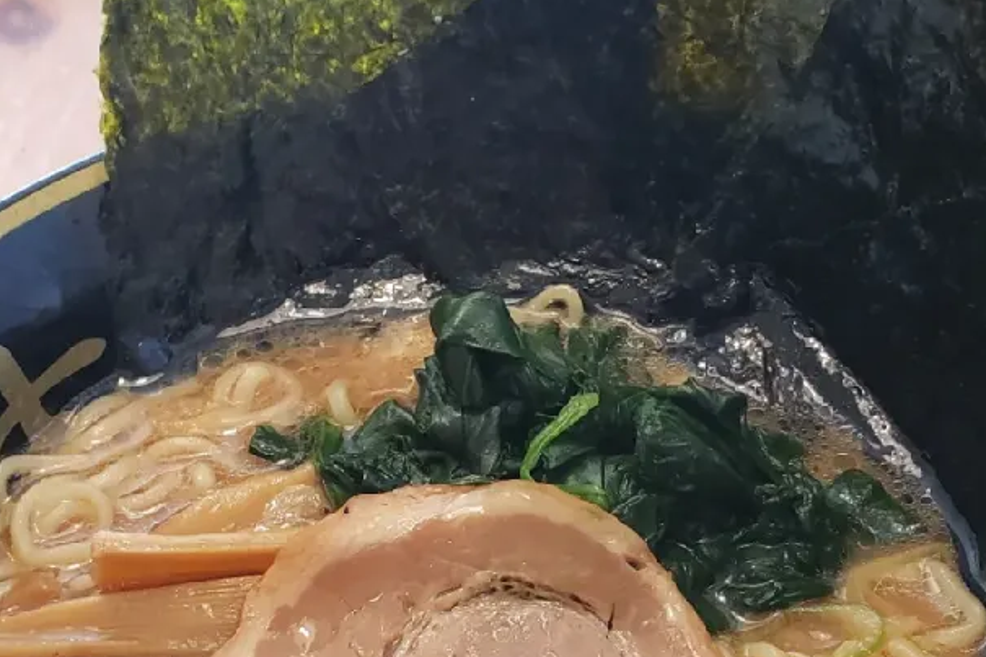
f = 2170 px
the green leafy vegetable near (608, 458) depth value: 32.8 cm
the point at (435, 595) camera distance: 30.6 cm
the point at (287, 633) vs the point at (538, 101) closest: the point at (287, 633)
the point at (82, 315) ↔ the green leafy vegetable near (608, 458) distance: 8.3 cm
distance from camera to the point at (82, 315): 33.2 cm
